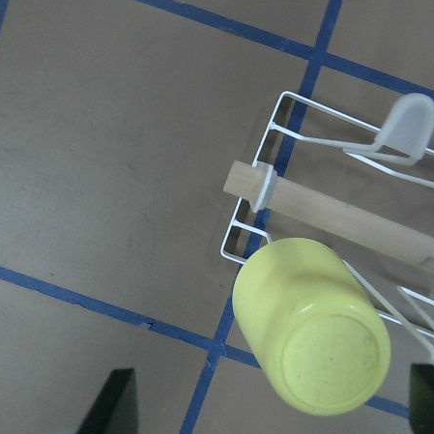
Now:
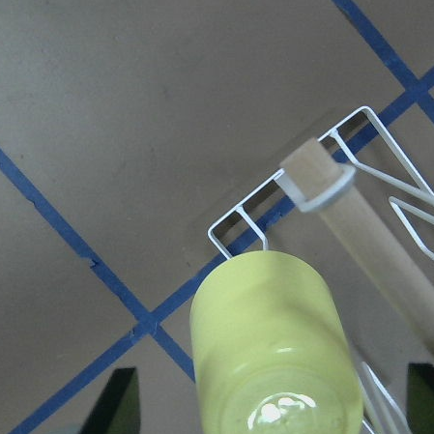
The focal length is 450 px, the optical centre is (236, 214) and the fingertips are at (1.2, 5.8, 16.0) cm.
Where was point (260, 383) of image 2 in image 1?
[299, 341]
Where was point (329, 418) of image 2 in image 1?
[359, 340]
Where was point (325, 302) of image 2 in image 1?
[325, 260]
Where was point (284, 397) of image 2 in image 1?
[321, 342]
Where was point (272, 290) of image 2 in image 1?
[280, 272]
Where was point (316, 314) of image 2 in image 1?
[318, 273]
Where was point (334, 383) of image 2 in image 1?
[350, 314]
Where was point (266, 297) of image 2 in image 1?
[277, 279]
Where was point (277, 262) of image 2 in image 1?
[277, 249]
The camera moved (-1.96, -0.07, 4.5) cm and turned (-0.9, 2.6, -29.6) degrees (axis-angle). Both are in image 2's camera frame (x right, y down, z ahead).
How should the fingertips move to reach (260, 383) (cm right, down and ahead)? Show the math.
Same point in image 1: (299, 341)
Lens distortion: small
Corrected for the turn = (299, 341) rotated by (0.9, -2.6, 29.6) degrees = (210, 343)
Disparity in x = 210 - 260 = -50 px
Pixels from centre = 210 - 236 = -26 px
Depth = (focal length * move right - pixels from centre * move ahead) / disparity = (450 * (-1.96) - (-26) * 4.5) / (-50) = (-882 - (-117)) / (-50) = -765 / (-50) = 15.3 cm
Right of the camera = (x - centre x) * depth / focal length = (260 - 236) * 15.3 / 450 = 0.8 cm
Down from the camera = (y - centre y) * depth / focal length = (383 - 214) * 15.3 / 450 = 5.7 cm
From the fingertips = (right, down, depth) - fingertips = (0.8, 5.7, 15.3) - (1.2, 5.8, 16.0) = (-0.4, -0.1, -0.7) cm
If I closed now, would that point be between the fingertips? yes
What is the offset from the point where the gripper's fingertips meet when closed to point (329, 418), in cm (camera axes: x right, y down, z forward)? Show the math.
Same point in image 1: (359, 340)
Lens distortion: small
Corrected for the turn = (359, 340) rotated by (0.9, -2.6, 29.6) degrees = (263, 370)
Disparity in x = 263 - 329 = -66 px
Pixels from centre = 263 - 236 = 27 px
Depth = (focal length * move right - pixels from centre * move ahead) / disparity = (450 * (-1.96) - 27 * 4.5) / (-66) = (-882 - 121.5) / (-66) = -1003.5 / (-66) = 15.2 cm
Right of the camera = (x - centre x) * depth / focal length = (329 - 236) * 15.2 / 450 = 3.1 cm
Down from the camera = (y - centre y) * depth / focal length = (418 - 214) * 15.2 / 450 = 6.9 cm
From the fingertips = (right, down, depth) - fingertips = (3.1, 6.9, 15.2) - (1.2, 5.8, 16.0) = (1.9, 1.1, -0.8) cm
If I closed now, would that point be between the fingertips? maybe
